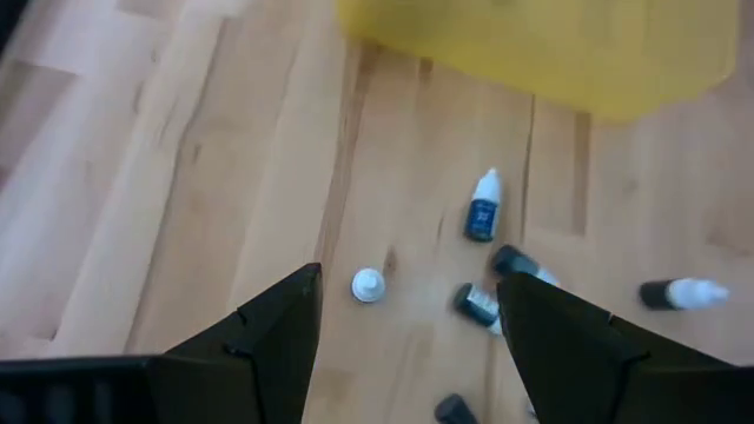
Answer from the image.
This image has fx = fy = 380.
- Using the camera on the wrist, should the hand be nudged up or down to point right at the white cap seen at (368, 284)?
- down
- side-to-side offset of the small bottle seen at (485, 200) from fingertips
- 5.5 cm right
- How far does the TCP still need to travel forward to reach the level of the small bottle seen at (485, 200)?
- 13.1 cm
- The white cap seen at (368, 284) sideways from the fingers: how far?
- 1.7 cm left
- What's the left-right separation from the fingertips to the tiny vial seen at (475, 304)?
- 4.5 cm right
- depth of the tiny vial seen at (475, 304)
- 22.1 cm
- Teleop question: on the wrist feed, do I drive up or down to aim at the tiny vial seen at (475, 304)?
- down
